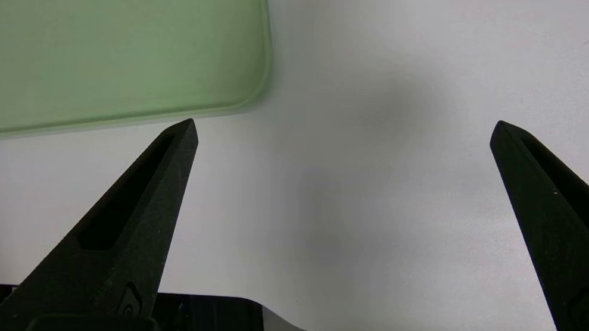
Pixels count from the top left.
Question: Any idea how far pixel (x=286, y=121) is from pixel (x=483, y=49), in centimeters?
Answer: It's about 13.5 centimeters.

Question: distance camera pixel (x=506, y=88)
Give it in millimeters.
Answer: Its depth is about 225 millimeters.

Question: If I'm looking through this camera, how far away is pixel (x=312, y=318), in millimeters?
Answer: Pixel (x=312, y=318) sits about 287 millimeters away.

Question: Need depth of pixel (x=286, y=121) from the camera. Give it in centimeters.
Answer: 27.4 centimeters or so.

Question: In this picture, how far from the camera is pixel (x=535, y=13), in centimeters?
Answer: Pixel (x=535, y=13) sits about 21.5 centimeters away.

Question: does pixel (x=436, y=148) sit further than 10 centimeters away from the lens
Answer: Yes

